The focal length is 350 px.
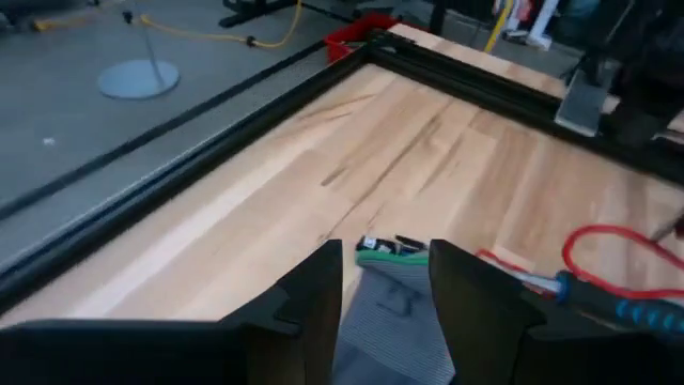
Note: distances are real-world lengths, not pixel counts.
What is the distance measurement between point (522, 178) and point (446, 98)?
0.549 ft

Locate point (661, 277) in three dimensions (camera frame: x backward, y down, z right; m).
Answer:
(-0.319, 0.076, 0.294)

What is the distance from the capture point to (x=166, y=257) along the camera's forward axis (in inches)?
11.20

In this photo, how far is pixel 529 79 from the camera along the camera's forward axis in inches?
21.85

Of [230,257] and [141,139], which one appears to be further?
[141,139]

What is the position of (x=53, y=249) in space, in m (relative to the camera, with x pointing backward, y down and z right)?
(-0.262, 0.041, -0.223)

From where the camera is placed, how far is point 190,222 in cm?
31.0

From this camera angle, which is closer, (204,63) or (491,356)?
(491,356)

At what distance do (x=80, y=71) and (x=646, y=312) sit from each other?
8.195 ft

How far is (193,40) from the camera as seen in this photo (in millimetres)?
2283

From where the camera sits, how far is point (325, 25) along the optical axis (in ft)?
8.698

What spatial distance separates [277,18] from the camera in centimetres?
264.6

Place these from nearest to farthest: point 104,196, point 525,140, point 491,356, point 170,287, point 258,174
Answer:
point 491,356, point 170,287, point 258,174, point 525,140, point 104,196

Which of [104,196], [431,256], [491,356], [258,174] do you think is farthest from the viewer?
[104,196]

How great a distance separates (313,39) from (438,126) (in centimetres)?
227.8

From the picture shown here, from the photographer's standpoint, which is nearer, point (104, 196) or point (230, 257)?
point (230, 257)

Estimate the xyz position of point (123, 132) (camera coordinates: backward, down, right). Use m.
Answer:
(-1.590, -0.296, -1.030)

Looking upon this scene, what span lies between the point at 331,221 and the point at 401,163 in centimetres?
11.8

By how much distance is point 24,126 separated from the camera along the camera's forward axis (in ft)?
5.104

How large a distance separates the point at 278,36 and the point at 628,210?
97.40 inches

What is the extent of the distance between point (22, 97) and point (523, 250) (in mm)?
2299

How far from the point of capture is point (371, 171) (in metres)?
0.378

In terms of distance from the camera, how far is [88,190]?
1.337 m
